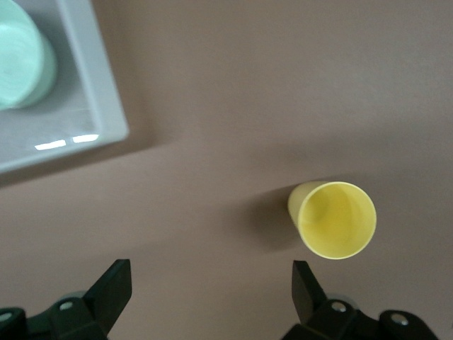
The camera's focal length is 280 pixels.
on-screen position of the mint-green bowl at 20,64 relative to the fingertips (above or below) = Above
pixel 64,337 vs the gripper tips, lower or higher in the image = Lower
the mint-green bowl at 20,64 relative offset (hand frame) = Left by 235 mm, up by 176 mm, forward by 171 mm
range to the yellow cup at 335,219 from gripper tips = 200 mm
